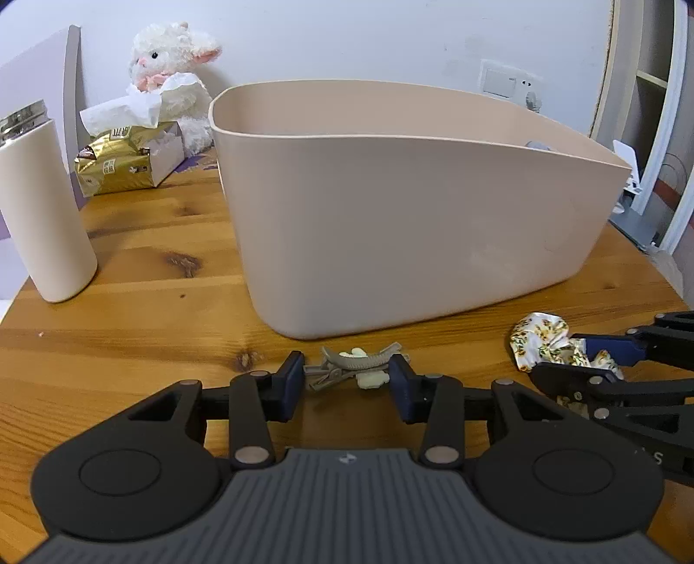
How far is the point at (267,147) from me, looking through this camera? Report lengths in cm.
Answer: 9.4 cm
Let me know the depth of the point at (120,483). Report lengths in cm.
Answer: 4.1 cm
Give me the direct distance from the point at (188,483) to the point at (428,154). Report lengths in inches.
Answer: 4.6 in
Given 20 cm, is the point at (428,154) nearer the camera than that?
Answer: yep
